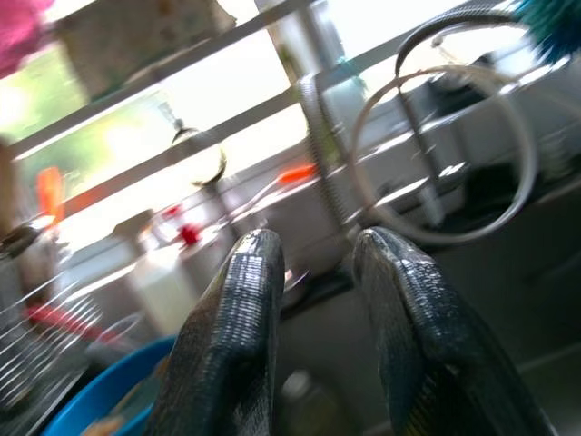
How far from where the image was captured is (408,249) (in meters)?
0.081

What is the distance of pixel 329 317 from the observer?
19.94 inches

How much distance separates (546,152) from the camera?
477mm

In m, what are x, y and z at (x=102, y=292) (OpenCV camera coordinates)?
(-0.279, 0.110, 0.528)

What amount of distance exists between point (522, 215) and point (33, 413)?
0.665m

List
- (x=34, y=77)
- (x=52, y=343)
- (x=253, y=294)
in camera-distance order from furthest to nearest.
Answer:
1. (x=34, y=77)
2. (x=52, y=343)
3. (x=253, y=294)

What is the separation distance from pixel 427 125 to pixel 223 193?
29.8 centimetres

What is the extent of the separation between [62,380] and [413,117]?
1.832 feet

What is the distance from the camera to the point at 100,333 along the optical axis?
48.2cm

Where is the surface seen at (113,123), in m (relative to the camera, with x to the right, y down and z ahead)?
(-0.260, -0.134, 0.522)

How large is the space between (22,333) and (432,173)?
531mm

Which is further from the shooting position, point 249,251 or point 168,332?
point 168,332

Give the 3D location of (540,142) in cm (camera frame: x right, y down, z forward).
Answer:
(32.3, -9.7, 47.7)

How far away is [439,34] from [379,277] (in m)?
0.423

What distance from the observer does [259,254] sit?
7.8 cm

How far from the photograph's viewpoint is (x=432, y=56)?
44.5 centimetres

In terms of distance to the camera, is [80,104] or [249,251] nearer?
[249,251]

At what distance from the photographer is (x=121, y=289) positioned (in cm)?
52.3

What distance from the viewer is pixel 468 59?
0.515 m

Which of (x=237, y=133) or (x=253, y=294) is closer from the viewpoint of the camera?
(x=253, y=294)

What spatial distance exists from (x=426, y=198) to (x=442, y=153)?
0.264 feet

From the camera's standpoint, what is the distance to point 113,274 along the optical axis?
0.523 metres

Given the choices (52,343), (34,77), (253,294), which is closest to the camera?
(253,294)
